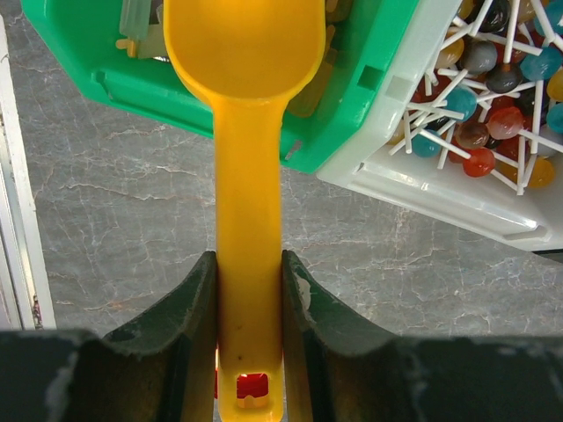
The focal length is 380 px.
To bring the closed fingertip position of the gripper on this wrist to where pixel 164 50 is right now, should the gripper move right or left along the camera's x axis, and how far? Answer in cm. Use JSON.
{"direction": "left", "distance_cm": 4.4}

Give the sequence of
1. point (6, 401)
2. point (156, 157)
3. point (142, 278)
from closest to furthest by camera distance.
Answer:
point (6, 401), point (156, 157), point (142, 278)

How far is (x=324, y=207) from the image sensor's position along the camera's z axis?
0.236 meters

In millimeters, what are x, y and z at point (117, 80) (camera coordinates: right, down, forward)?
(-74, -59, 166)

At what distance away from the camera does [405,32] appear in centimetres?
12.0

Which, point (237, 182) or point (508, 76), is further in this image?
point (508, 76)

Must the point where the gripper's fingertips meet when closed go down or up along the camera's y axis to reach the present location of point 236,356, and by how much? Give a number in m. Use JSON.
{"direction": "down", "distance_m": 0.029}

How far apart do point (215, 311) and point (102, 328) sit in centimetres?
22.9

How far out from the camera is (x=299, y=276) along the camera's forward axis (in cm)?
11.4

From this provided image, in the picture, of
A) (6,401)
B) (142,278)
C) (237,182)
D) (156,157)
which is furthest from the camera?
(142,278)

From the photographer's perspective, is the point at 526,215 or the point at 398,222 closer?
the point at 526,215

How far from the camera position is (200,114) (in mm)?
175

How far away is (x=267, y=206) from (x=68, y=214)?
0.185 m

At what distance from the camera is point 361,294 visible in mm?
265

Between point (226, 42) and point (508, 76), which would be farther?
point (508, 76)

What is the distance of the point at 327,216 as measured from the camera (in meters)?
0.239

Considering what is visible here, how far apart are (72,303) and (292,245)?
7.11 inches

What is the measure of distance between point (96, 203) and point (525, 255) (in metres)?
0.275

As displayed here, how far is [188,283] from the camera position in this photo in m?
0.108

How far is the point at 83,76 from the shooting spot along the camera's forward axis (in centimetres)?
15.8

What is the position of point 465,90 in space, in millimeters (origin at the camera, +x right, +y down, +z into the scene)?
(83, -54, 176)

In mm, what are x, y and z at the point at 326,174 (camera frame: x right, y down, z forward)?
(21, -17, 183)

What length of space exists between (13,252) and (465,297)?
35.1cm

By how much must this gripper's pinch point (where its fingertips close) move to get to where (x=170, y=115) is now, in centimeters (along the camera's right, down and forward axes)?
(-4.2, -6.5, 3.2)

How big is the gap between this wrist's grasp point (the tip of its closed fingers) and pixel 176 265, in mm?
130

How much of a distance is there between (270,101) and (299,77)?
1.4 centimetres

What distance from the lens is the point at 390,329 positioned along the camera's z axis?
0.278m
